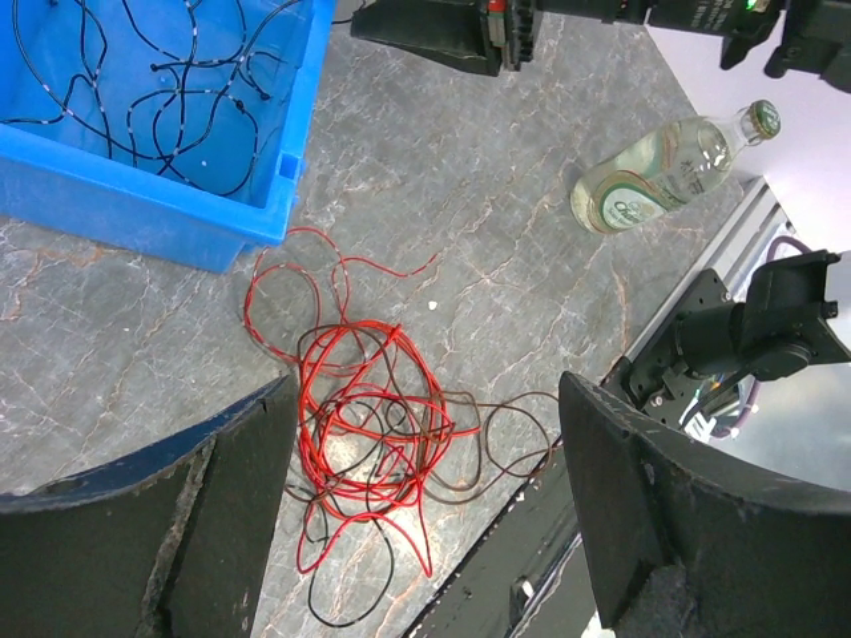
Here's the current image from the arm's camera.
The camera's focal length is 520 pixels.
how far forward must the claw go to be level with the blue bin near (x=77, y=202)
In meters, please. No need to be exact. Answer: 0.11
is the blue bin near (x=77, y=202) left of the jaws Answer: yes
